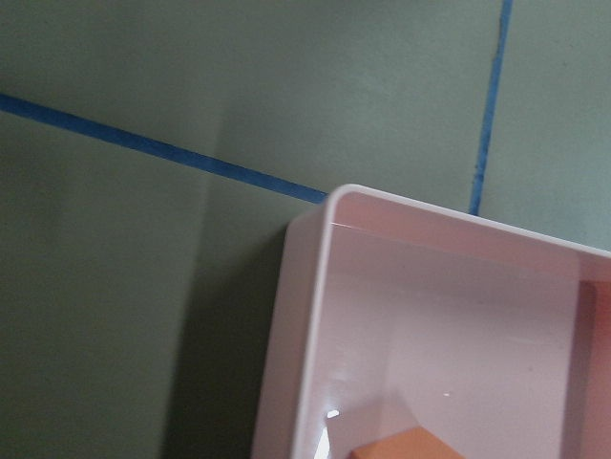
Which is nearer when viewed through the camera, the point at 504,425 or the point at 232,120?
the point at 232,120

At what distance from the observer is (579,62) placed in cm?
41.8

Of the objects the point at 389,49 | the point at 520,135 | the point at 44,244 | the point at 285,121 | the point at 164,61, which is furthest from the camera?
the point at 520,135

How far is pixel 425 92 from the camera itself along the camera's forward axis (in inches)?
14.25

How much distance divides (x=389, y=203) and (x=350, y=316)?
12.2 centimetres

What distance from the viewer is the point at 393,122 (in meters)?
0.352

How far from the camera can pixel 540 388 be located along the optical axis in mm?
388

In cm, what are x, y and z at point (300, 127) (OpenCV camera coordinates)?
(-0.4, -7.7, 32.7)

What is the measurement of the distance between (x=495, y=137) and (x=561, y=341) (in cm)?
19.3

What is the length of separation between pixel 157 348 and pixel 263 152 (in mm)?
151

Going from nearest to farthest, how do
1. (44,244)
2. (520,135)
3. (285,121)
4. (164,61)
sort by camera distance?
(44,244), (164,61), (285,121), (520,135)

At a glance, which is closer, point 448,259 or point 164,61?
point 164,61

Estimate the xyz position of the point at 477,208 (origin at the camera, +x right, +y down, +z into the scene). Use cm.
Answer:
(14.5, -2.0, 37.5)

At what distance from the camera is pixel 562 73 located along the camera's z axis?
0.411 metres

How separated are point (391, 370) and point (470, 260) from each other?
0.368 ft

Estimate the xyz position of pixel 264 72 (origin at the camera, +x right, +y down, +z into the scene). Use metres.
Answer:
(-0.029, -0.115, 0.319)

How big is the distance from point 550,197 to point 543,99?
0.291 feet

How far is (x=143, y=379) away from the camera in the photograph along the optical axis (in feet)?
0.941

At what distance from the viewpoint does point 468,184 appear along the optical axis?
0.373 meters

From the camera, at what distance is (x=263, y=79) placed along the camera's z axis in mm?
319

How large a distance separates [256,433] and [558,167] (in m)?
0.345

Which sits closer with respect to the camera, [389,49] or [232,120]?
[232,120]

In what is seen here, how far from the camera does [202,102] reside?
0.999ft
